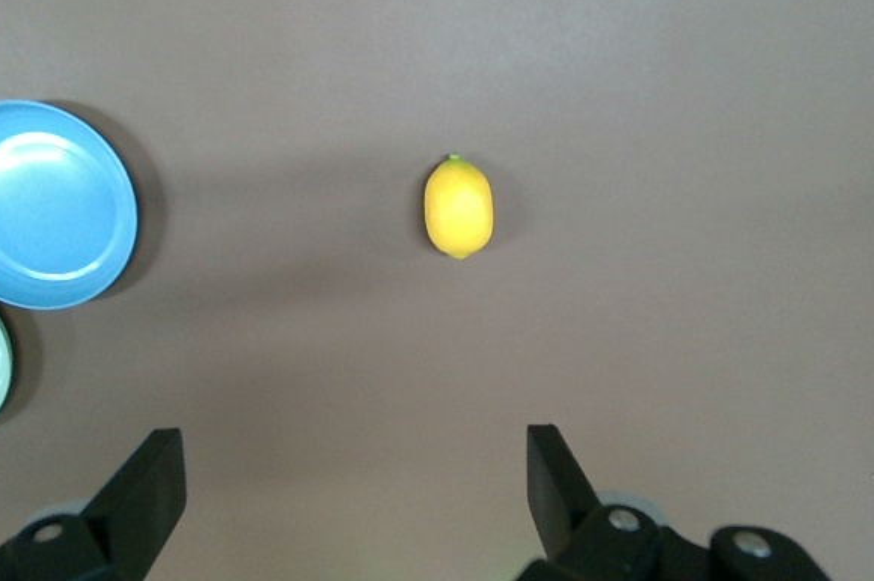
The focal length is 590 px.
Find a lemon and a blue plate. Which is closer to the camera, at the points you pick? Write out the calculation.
Lemon: pixel (457, 188), depth ≈ 48.4 cm
Blue plate: pixel (27, 193), depth ≈ 54.6 cm
Depths: 48.4 < 54.6
Closer: lemon
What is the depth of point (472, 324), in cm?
57.4
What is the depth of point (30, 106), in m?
0.515
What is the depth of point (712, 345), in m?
0.572
